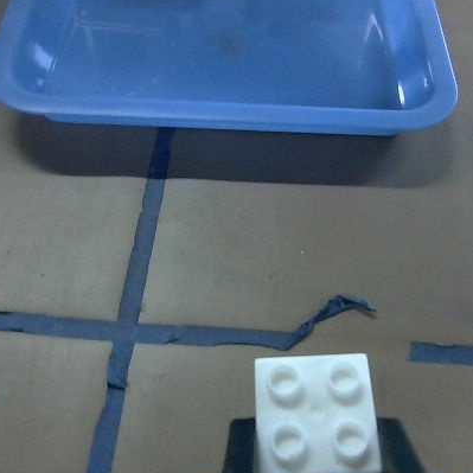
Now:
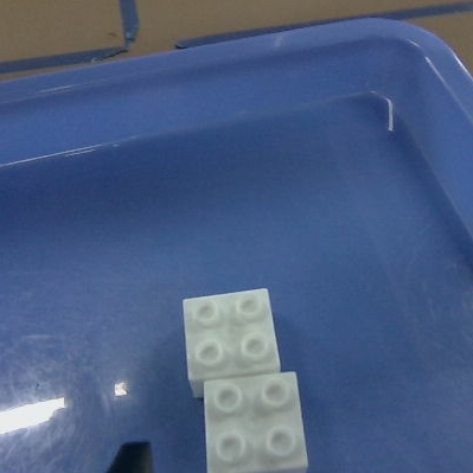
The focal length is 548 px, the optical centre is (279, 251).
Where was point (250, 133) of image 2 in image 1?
out of view
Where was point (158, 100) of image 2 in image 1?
out of view
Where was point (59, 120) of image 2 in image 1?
out of view
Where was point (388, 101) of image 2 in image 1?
out of view
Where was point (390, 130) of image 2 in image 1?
out of view
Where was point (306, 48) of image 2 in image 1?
out of view
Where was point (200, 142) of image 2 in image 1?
out of view
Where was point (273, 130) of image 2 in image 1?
out of view
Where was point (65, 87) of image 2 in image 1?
out of view
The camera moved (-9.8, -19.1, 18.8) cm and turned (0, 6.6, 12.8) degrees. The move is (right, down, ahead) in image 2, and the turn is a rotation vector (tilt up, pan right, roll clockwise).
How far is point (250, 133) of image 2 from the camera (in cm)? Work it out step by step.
Same point in image 1: out of view, so can't triangulate
Depth by eye ≈ 27.4 cm
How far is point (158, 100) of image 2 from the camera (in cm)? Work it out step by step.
Same point in image 1: out of view, so can't triangulate
Depth by eye ≈ 26.3 cm
